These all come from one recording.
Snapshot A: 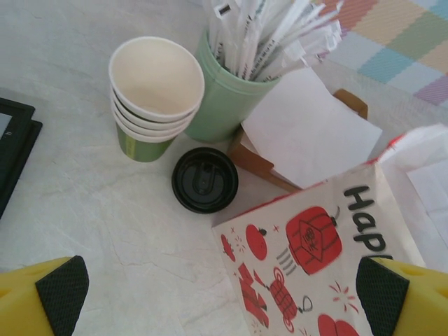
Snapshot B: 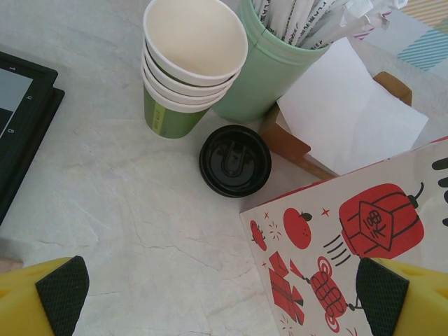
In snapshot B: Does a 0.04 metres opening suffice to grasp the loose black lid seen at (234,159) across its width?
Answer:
Nope.
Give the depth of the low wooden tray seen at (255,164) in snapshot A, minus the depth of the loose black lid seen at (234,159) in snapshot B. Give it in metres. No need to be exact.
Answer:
0.06
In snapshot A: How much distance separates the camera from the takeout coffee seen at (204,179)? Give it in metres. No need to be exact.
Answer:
0.39
